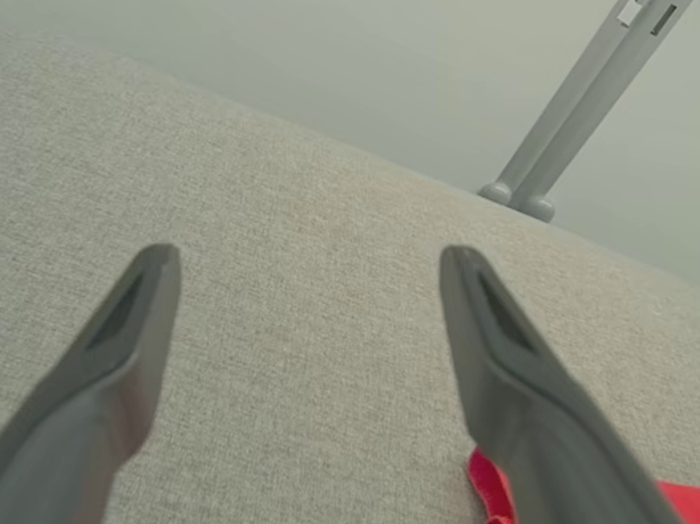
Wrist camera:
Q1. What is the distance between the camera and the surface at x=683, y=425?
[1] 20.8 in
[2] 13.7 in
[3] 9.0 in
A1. [2] 13.7 in

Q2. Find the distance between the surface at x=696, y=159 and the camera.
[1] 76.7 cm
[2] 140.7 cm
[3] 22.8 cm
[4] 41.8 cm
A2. [1] 76.7 cm

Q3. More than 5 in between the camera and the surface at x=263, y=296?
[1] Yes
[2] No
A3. [1] Yes

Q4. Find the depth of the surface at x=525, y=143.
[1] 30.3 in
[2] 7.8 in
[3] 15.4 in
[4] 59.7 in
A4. [1] 30.3 in

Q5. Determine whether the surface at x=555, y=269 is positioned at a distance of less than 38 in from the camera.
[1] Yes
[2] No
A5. [1] Yes

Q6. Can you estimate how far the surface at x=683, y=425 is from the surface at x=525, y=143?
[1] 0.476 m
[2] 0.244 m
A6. [1] 0.476 m

